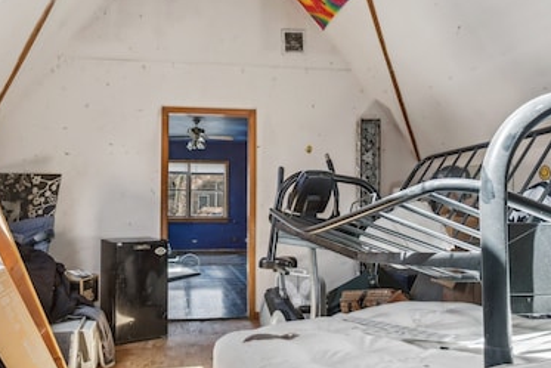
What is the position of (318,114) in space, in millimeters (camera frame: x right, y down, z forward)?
(398, -659, 4724)

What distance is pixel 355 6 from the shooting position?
13.2ft

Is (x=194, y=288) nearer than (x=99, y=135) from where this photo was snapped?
No

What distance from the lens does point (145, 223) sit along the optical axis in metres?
4.34

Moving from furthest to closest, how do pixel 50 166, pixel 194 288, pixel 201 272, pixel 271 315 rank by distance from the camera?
1. pixel 201 272
2. pixel 194 288
3. pixel 50 166
4. pixel 271 315

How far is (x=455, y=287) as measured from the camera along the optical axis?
347 cm

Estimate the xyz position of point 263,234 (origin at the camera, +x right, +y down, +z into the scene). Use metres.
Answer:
(-0.12, 0.46, 4.56)

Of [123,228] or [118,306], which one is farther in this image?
[123,228]

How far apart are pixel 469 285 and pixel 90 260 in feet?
9.90

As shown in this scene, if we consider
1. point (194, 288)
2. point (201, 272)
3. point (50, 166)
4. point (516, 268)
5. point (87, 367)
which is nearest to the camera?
point (516, 268)

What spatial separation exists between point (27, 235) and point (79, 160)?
860 mm

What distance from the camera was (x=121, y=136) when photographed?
14.2ft

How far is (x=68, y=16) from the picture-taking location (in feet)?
12.3

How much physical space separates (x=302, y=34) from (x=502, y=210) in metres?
4.26

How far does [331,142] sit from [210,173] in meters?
5.62

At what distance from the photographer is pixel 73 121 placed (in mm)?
4206

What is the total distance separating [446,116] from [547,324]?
3.37 meters

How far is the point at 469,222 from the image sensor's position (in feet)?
11.8

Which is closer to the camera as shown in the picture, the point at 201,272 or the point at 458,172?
the point at 458,172

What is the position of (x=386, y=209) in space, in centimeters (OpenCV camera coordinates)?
(22, 5, 102)

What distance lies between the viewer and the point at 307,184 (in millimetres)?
2384

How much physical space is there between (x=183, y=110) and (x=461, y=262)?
12.7 ft

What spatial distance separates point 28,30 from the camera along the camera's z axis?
330 cm
